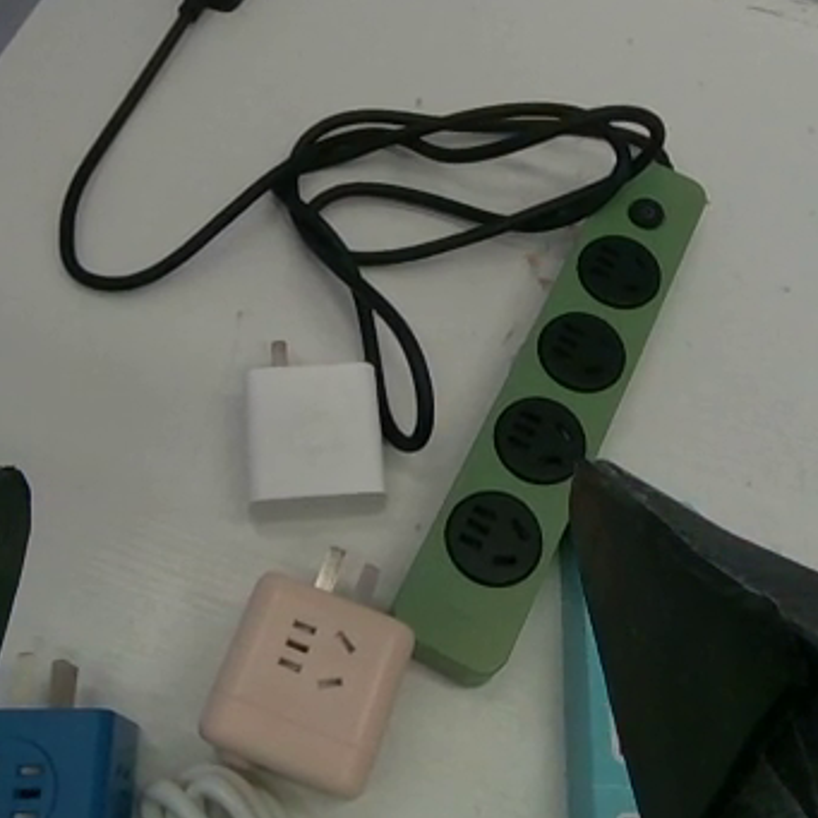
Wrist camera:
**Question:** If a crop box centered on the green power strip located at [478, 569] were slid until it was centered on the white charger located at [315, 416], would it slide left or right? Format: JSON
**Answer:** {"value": "left"}

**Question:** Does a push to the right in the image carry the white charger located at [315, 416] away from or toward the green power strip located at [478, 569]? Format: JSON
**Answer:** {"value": "toward"}

